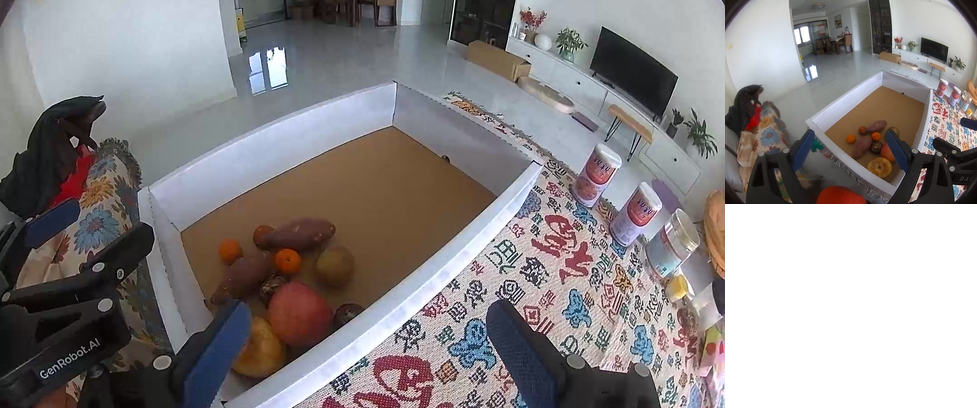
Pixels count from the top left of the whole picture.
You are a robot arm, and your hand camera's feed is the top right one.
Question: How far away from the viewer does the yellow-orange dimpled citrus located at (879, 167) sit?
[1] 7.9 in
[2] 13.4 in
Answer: [1] 7.9 in

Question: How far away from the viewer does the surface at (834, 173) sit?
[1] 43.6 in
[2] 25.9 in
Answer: [2] 25.9 in

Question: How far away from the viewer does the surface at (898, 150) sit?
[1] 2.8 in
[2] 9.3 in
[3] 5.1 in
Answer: [1] 2.8 in

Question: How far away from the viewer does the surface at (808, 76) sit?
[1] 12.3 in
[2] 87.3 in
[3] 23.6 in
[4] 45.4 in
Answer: [2] 87.3 in

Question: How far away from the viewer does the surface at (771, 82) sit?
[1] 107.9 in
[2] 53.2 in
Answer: [2] 53.2 in

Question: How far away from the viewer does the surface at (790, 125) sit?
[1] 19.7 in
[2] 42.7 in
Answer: [2] 42.7 in

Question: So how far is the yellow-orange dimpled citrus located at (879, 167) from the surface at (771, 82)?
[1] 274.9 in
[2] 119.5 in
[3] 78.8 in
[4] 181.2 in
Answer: [3] 78.8 in

